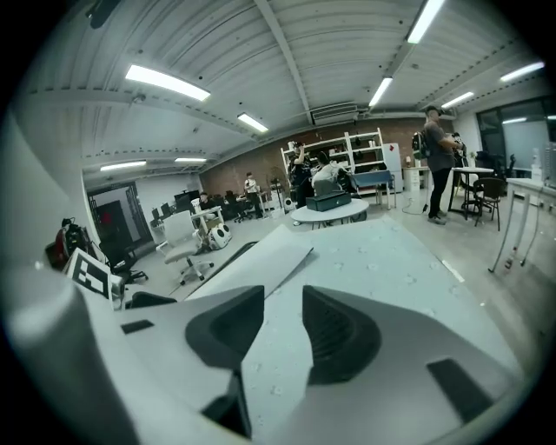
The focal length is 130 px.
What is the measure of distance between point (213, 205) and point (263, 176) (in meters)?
2.224

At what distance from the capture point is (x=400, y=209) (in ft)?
6.839

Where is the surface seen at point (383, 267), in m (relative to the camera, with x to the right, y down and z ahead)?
(0.220, 0.102, 0.240)

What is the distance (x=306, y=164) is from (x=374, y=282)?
2.483 metres

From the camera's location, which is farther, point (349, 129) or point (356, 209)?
point (349, 129)

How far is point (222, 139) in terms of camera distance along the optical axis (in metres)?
3.684

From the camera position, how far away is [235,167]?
4880 millimetres

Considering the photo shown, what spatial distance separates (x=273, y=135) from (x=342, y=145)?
238.8cm

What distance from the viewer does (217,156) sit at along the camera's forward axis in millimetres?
4652

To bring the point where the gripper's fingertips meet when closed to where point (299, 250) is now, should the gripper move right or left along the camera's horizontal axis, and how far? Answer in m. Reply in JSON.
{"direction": "right", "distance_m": 0.053}

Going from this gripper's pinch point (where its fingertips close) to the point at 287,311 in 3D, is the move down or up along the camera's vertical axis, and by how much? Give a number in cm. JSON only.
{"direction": "down", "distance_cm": 11.3}

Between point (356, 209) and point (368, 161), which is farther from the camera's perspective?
point (368, 161)

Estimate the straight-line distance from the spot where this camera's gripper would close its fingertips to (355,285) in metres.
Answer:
0.204

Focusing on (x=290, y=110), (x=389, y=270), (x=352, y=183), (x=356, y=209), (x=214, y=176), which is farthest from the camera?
(x=214, y=176)

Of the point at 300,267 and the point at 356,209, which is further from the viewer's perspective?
the point at 356,209

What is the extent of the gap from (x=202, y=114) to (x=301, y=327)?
11.607 ft

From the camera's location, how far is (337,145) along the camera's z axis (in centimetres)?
361.2

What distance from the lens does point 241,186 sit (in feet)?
16.736

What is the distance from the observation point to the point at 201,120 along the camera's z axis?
2096 mm

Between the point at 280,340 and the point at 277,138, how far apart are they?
5067 millimetres

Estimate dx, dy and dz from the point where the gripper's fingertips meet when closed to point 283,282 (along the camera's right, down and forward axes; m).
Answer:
(0.006, 0.093, 0.185)

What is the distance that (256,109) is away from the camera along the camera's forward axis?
2.610 m

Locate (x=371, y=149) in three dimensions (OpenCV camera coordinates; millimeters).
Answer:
(2468, -2039, 3011)

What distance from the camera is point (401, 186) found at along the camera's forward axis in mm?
3116

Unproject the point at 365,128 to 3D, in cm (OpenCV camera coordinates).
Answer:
(257.1, -294.3, 321.7)

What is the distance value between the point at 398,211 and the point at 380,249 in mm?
2645

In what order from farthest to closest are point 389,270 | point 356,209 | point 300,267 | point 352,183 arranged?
point 352,183
point 356,209
point 300,267
point 389,270
